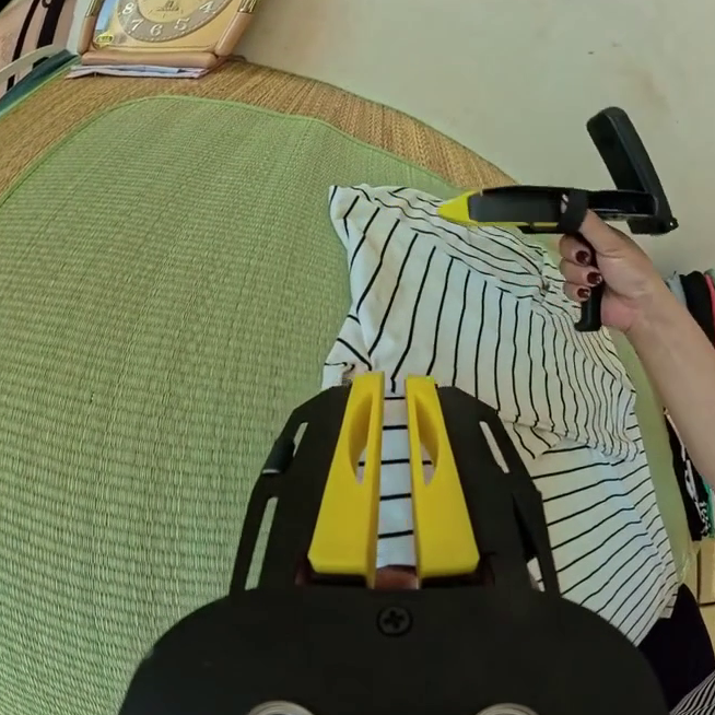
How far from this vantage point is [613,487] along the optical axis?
317mm

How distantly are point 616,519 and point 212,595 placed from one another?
0.491m

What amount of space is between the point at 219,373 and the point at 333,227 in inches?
8.37

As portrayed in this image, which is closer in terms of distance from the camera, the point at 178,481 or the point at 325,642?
the point at 325,642

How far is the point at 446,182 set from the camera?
52.7cm

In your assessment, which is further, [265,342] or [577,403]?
[577,403]

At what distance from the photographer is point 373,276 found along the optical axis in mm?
298

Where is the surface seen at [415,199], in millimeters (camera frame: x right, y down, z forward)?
(81, -237, 422)

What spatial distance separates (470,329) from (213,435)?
10.87 inches

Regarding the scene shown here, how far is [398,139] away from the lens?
544 millimetres

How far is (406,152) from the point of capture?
0.526 metres

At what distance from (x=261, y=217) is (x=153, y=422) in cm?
22.7

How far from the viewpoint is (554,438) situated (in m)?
0.300

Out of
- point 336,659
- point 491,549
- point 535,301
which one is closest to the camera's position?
point 336,659

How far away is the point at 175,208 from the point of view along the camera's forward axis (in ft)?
0.881

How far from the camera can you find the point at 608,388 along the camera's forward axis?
1.353 feet

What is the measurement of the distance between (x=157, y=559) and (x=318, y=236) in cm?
31.9

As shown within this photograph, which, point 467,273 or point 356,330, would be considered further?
point 467,273

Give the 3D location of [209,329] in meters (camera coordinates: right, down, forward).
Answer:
(-0.117, -0.024, 0.228)

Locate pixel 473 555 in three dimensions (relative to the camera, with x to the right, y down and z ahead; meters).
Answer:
(0.026, 0.045, 0.056)

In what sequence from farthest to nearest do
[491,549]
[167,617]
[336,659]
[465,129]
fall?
[465,129], [167,617], [491,549], [336,659]

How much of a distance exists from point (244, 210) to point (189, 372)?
0.619 feet

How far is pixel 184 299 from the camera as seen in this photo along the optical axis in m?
0.232
